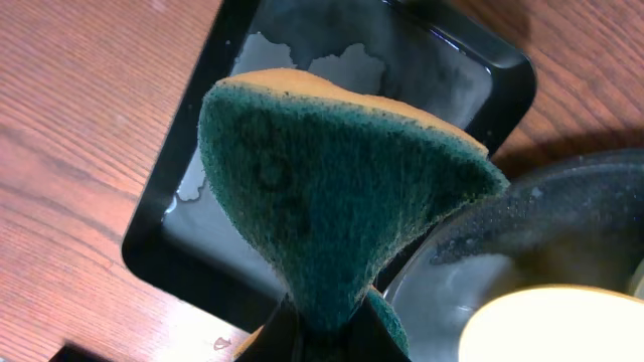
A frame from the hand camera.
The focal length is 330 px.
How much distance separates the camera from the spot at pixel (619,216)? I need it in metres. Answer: 0.247 m.
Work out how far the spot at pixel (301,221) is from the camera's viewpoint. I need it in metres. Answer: 0.070 m.
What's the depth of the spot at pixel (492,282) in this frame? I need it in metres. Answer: 0.277 m.
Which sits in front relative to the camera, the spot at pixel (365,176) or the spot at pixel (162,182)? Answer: The spot at pixel (365,176).
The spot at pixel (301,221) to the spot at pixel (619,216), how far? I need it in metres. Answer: 0.291 m.
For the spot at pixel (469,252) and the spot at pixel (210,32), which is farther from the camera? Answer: The spot at pixel (469,252).
